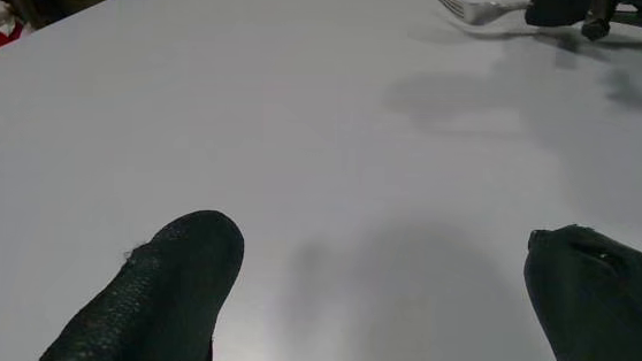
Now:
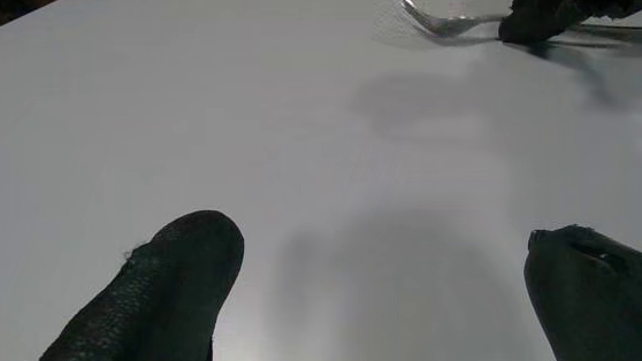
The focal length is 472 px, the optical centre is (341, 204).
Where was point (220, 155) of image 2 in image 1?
[237, 157]
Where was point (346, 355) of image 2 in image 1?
out of view
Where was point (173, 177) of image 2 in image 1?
[190, 179]
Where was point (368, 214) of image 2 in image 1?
[383, 219]
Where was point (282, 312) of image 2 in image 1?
[292, 318]
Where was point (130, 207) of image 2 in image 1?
[147, 209]
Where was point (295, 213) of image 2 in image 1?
[309, 217]
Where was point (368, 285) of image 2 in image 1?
[381, 292]
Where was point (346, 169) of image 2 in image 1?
[363, 172]
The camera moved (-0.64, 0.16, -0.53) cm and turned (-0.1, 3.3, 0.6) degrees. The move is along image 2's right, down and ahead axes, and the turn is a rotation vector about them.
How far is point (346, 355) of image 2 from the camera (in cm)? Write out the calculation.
Same point in image 1: out of view, so can't triangulate
Estimated depth: about 19.3 cm
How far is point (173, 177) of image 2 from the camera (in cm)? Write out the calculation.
Same point in image 1: (190, 179)
Lens distortion: small
With the camera's turn undone = (190, 179) rotated by (0.1, -3.3, -0.6) degrees = (159, 179)
Shift in x = 159 - 173 = -14 px
Pixels from centre = 159 - 341 = -182 px
Depth = (focal length * move right - pixels from centre * move ahead) / shift = (472 * (-0.64) - (-182) * (-0.53)) / (-14) = (-302.08 - 96.46) / (-14) = -398.54 / (-14) = 28.5 cm
